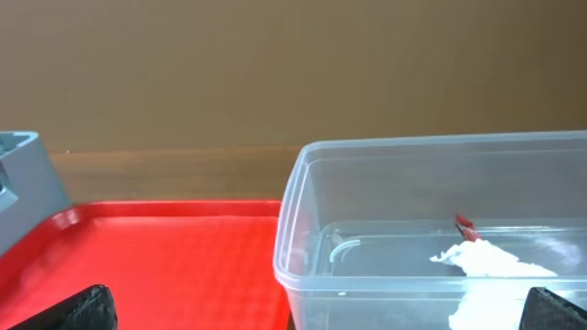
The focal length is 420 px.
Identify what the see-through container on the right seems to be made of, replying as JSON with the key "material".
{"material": "plastic"}
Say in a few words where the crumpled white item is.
Inside the clear bin
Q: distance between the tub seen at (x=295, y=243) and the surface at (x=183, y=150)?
16.4 inches
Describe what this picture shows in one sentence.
A clear bin holding a crumpled white item and something red stands to the right of a shallow red tray, with part of a grey object at the left edge and a plain brown surface behind.
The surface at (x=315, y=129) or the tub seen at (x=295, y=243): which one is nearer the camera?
the tub seen at (x=295, y=243)
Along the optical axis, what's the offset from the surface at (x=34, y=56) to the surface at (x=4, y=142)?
-5.1 inches
